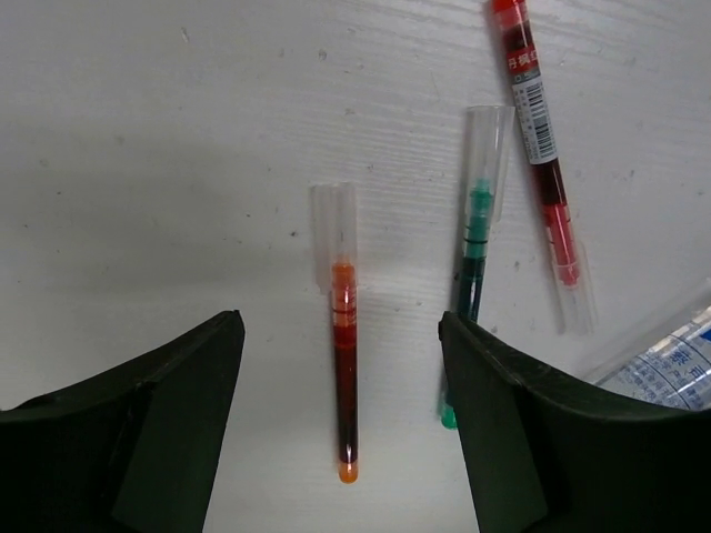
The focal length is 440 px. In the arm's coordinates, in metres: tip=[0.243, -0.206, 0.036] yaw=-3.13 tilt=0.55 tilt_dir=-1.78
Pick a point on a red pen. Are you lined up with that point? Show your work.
Red pen: at (579, 304)
Going straight down, the gripper lands at: (336, 293)
Error right in the image ≈ 0.108 m
Error up in the image ≈ -0.013 m
Image right, in the arm's axes = (cos(yaw), sin(yaw)) = (cos(-3.13), sin(-3.13)) = (-1.000, -0.012)
Image up, in the arm's axes = (-sin(yaw), cos(yaw)) = (0.012, -1.000)
Move = error right × image right + error up × image up = 0.108 × (-1.000, -0.012) + (-0.013) × (0.012, -1.000) = (-0.108, 0.012) m
Target = tip + move = (0.243, -0.206) + (-0.108, 0.012) = (0.135, -0.194) m
Distance to move = √((-0.108)² + 0.012²) = 0.109 m
Lined up (within 0.02 m)? 0.109 ≥ 0.02, so no
